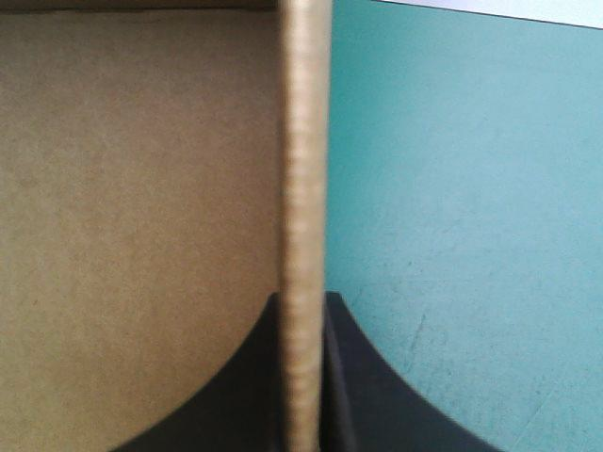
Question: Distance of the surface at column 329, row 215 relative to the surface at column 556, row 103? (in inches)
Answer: 8.0

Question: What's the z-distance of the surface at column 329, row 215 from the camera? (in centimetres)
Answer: 36.9

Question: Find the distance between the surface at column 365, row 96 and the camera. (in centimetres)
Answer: 40.8

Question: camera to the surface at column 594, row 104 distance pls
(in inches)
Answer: 14.6

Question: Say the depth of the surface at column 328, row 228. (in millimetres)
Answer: 365

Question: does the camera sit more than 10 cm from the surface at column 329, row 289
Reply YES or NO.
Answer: YES

